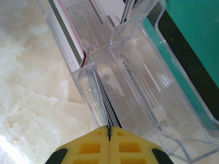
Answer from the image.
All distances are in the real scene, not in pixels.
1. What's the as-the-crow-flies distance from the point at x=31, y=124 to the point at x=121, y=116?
about 0.107 m
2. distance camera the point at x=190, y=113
about 0.156 m
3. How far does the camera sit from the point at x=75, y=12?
about 0.183 m
